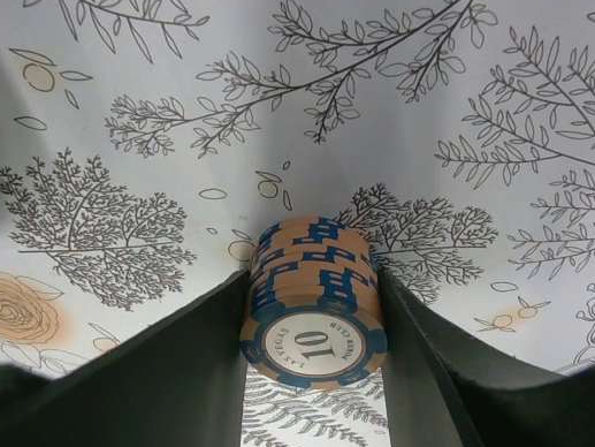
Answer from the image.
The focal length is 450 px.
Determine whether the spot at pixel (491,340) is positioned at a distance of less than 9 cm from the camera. no
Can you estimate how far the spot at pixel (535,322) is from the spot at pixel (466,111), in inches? 3.5 in
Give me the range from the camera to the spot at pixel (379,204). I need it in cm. 13.2 cm
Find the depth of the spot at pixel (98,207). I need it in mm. 141 mm
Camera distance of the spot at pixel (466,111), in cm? 11.3 cm
